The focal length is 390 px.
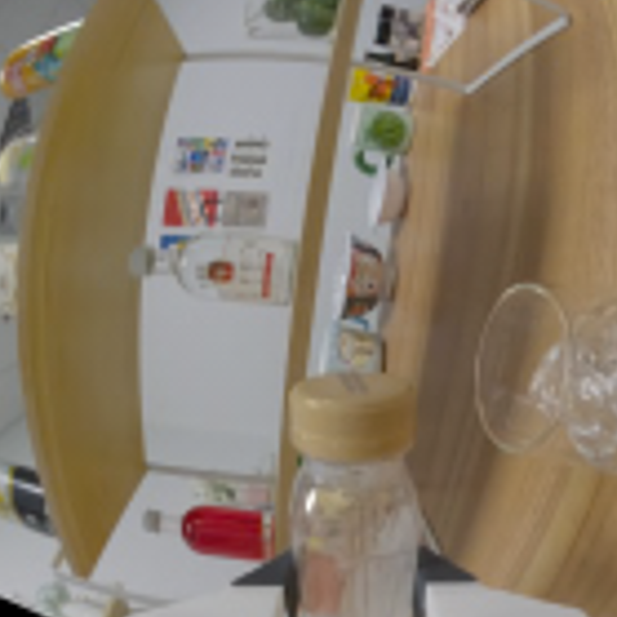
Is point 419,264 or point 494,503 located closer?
point 494,503

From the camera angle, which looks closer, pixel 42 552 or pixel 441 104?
pixel 441 104

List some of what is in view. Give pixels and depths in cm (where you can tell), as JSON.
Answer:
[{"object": "tan cap", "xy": [344, 415], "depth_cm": 8.6}, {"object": "two-tier wooden shelf", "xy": [82, 241], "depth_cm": 24.7}, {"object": "clear bottle", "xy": [352, 539]}, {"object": "wire rack", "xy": [503, 19]}, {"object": "stemless glass", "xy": [592, 379]}, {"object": "wooden table", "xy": [583, 108], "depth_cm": 17.5}]

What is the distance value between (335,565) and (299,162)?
2.06 m

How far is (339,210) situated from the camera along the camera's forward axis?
6.601 ft

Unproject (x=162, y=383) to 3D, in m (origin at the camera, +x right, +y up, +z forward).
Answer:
(-0.856, -0.412, 2.108)

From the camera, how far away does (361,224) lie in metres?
2.02

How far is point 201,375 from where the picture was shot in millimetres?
2108

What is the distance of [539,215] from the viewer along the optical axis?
233mm

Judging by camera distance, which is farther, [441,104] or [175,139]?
[175,139]

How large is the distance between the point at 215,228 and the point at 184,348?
675mm

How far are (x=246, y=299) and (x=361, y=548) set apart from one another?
15.0 centimetres

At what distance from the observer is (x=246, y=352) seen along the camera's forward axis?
6.886 feet

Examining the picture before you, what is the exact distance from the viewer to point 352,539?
86 mm

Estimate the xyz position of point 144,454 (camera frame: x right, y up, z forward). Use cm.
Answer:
(-19.4, -16.2, 39.8)

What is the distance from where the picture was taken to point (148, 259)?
21.4 cm

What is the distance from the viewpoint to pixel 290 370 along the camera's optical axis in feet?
0.64

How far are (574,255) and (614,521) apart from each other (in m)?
0.15
